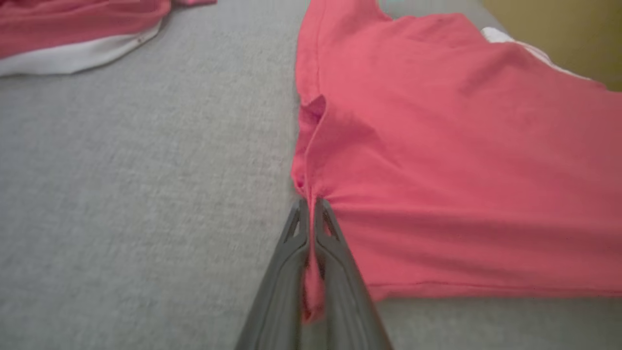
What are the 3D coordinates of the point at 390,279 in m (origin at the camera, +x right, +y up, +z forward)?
(0.034, -0.040, 0.101)

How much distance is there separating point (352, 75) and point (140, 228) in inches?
6.45

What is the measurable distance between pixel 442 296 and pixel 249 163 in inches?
4.33

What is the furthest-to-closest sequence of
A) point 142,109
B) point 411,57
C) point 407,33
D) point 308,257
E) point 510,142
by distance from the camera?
1. point 407,33
2. point 411,57
3. point 510,142
4. point 142,109
5. point 308,257

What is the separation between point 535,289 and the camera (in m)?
0.108

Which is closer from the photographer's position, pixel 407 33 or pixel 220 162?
pixel 220 162

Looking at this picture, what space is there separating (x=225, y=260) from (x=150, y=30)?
0.179 meters

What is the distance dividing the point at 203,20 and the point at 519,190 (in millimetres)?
262

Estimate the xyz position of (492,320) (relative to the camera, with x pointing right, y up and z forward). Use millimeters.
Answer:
(82, -61, 104)

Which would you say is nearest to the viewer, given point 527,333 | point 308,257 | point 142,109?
point 308,257

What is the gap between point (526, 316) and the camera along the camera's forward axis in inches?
4.21

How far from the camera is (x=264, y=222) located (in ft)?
0.351

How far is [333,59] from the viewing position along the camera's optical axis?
0.606ft

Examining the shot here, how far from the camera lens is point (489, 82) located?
202 mm

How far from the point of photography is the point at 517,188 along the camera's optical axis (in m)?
0.134

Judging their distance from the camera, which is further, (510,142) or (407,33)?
(407,33)

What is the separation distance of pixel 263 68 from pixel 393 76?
9.9 cm

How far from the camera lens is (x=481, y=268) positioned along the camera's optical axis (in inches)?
4.28

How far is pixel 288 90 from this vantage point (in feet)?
0.517

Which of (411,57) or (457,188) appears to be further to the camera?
(411,57)

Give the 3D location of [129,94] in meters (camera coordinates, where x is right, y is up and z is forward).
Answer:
(-0.104, 0.052, 0.133)

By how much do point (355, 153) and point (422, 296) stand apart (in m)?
0.074

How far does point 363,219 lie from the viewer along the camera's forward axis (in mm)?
110
